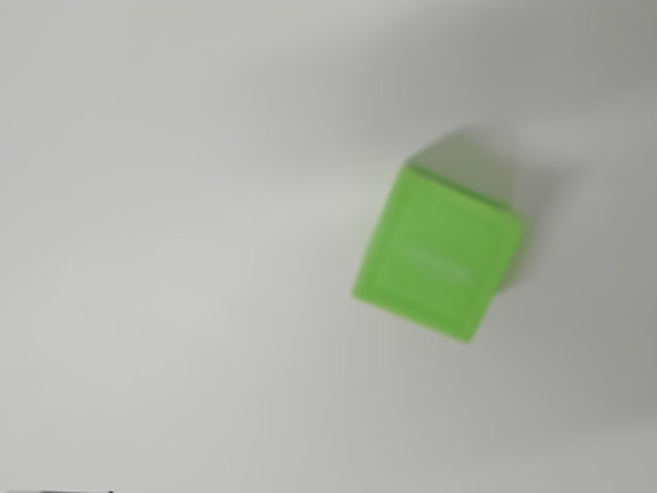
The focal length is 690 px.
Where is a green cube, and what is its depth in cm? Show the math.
Location: (443, 246)
Opposite edges: (411, 319), (467, 190)
Span in the image = sqrt((467 - 411)^2 + (319 - 190)^2) = 141 px
True span: about 5.6 cm
Depth = focal length * true span / span in the image = 690 * 5.6 / 141 = 27.4 cm
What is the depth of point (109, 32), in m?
0.300
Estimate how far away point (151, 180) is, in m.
0.318
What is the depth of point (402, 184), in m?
0.268
